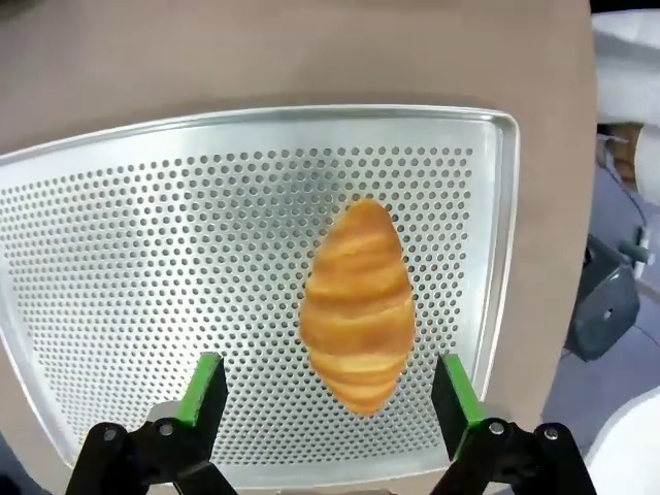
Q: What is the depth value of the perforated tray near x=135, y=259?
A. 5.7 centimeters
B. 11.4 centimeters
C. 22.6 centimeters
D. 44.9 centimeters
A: C. 22.6 centimeters
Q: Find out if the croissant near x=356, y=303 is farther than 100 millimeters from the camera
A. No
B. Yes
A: B. Yes
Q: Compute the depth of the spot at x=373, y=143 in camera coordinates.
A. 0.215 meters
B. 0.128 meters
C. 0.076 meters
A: A. 0.215 meters
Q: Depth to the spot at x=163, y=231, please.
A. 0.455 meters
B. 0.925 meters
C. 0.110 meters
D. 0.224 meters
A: D. 0.224 meters
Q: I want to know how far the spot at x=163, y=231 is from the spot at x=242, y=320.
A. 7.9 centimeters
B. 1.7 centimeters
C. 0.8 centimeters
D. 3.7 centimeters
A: A. 7.9 centimeters
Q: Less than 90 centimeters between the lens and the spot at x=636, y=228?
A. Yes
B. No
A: B. No
